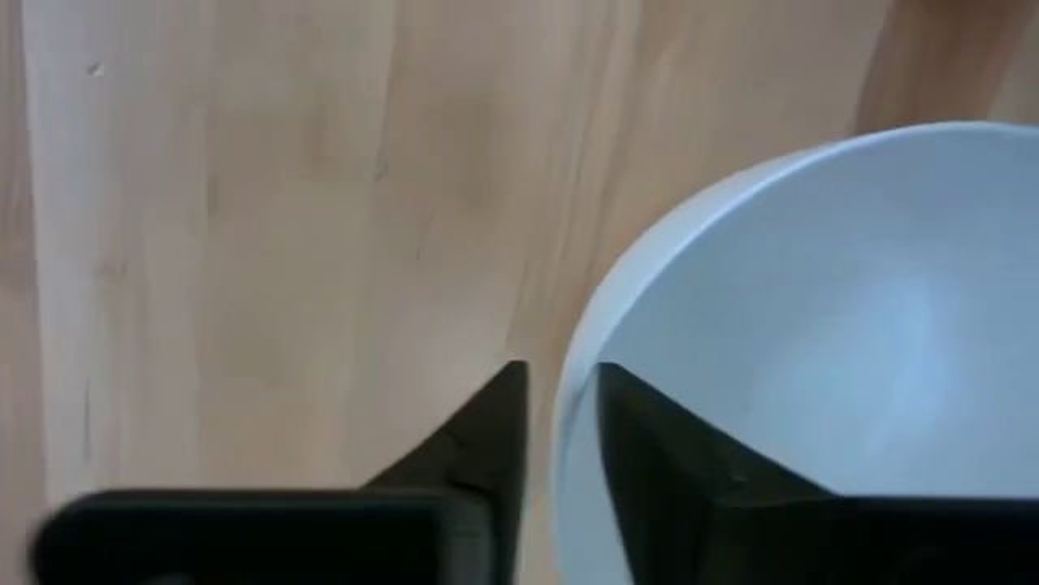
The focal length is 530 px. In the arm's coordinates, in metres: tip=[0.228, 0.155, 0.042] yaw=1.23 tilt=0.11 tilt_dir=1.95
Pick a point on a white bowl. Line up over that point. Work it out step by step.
White bowl: at (817, 306)
Going straight down, the gripper lands at: (541, 311)
Error right in the picture ≈ 0.073 m
Error up in the picture ≈ 0.006 m
Picture right, in the arm's axes = (cos(yaw), sin(yaw)) = (cos(1.23), sin(1.23)) = (0.334, 0.942)
Picture up, in the arm's axes = (-sin(yaw), cos(yaw)) = (-0.942, 0.334)
Move = error right × picture right + error up × picture up = 0.073 × (0.334, 0.942) + 0.006 × (-0.942, 0.334) = (0.019, 0.071) m
Goal = tip + move = (0.228, 0.155) + (0.019, 0.071) = (0.247, 0.226) m
Length of the move = √(0.019² + 0.071²) = 0.073 m
Lined up to begin with (within 0.02 m)? 0.073 ≥ 0.02, so no
